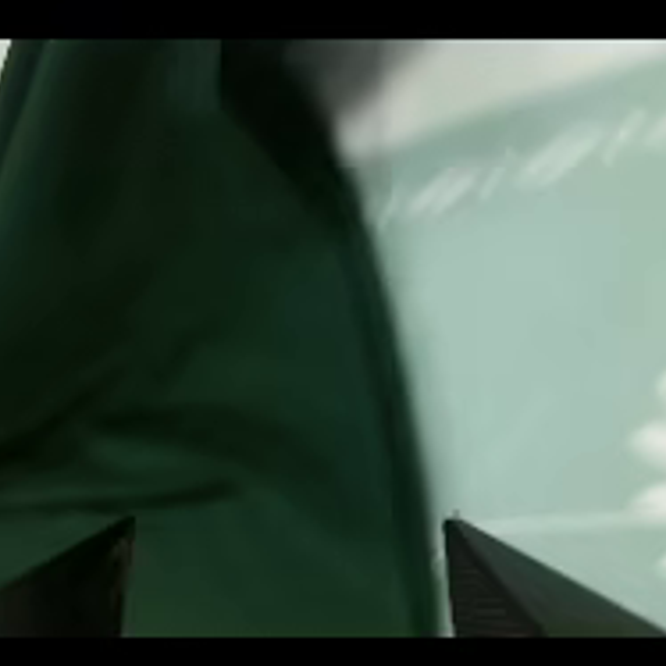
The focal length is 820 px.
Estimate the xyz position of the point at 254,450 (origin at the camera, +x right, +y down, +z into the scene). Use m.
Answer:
(-0.031, 0.047, 0.321)

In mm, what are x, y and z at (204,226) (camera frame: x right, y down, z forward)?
(-46, -38, 294)

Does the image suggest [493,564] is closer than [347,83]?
Yes

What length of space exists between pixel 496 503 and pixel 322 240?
112 millimetres

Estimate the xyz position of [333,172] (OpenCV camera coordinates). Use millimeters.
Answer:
(0, -55, 286)

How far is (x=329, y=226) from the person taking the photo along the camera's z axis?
0.29 m

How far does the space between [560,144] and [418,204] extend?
0.05m

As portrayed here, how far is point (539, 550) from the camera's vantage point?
291 millimetres

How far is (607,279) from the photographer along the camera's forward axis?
0.840 ft

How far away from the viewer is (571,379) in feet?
0.88

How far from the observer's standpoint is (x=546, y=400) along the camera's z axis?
0.27m

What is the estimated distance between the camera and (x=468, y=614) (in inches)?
6.99

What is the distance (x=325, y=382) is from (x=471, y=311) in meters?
0.06

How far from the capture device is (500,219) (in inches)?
10.45

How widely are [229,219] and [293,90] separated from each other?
49mm

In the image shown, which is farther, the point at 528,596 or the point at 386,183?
the point at 386,183

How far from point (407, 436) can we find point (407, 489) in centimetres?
2.2

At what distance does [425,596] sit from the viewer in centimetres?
31.6

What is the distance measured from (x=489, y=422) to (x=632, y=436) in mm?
45

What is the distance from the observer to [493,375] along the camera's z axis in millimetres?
279

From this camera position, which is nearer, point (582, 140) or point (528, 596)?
point (528, 596)
